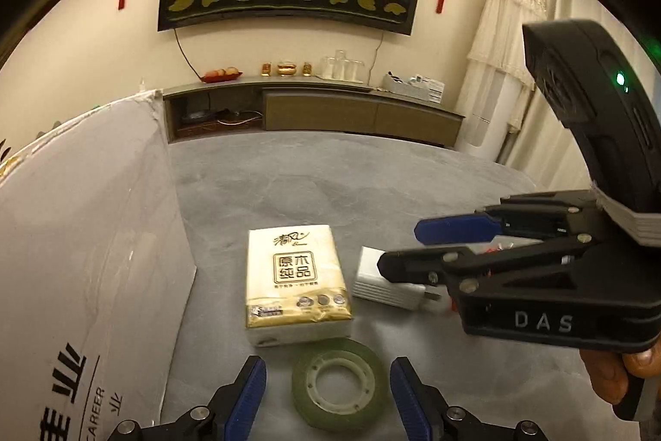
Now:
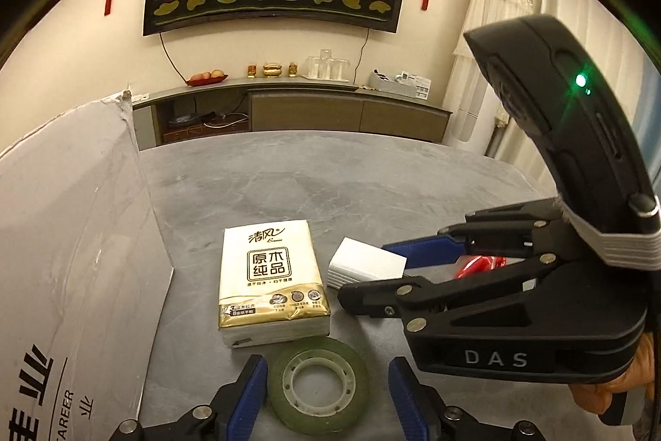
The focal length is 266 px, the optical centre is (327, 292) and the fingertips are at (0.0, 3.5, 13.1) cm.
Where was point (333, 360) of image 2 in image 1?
[353, 360]
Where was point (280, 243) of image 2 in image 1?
[305, 247]
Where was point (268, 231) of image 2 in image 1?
[293, 235]
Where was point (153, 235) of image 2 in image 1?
[179, 235]
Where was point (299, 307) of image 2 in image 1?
[325, 310]
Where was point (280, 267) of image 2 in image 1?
[306, 271]
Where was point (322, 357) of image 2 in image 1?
[343, 358]
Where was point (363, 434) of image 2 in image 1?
[380, 431]
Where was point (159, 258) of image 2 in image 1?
[184, 257]
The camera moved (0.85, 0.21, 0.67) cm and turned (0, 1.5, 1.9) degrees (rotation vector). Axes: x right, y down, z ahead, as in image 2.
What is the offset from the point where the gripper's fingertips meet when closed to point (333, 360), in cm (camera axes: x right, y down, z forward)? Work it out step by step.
Match in image 1: (353, 360)
Lens distortion: too large to triangulate
Depth by eye ≈ 12.9 cm
Right of the camera = (x - centre x) × depth / focal length = (333 - 327) × 12.9 / 266 = 0.3 cm
Down from the camera = (y - centre y) × depth / focal length = (360 - 292) × 12.9 / 266 = 3.3 cm
From the fingertips = (right, down, depth) - fingertips = (0.3, 3.3, 12.9) - (0.0, 3.5, 13.1) = (0.3, -0.2, -0.2) cm
Between the fingers? yes
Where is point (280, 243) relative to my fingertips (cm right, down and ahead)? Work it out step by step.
Match in image 1: (305, 247)
Lens distortion: small
Without the rotation = (305, 247) rotated by (0, -1.5, -1.9) degrees = (296, 248)
Parallax in x = 296 - 280 = 16 px
Pixels from centre = 296 - 327 = -31 px
Depth = (focal length × move right - pixels from centre × move ahead) / parallax = (266 × 0.85 - (-31) × 0.67) / 16 = (226.1 - (-20.77)) / 16 = 246.87 / 16 = 15.4 cm
Right of the camera = (x - centre x) × depth / focal length = (280 - 327) × 15.4 / 266 = -2.7 cm
Down from the camera = (y - centre y) × depth / focal length = (243 - 292) × 15.4 / 266 = -2.8 cm
From the fingertips = (right, down, depth) - fingertips = (-2.7, -2.8, 15.4) - (0.0, 3.5, 13.1) = (-2.7, -6.3, 2.3) cm
Between the fingers? no
